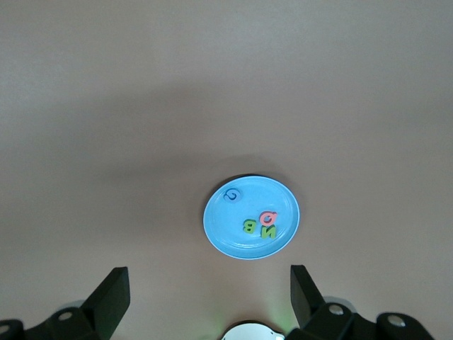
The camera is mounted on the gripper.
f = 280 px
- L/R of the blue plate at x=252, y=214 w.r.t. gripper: right
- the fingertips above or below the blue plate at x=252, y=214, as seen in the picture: below
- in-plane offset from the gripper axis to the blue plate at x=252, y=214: right 0.066 m, then down 0.079 m
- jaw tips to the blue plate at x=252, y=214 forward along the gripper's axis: 0.410 m
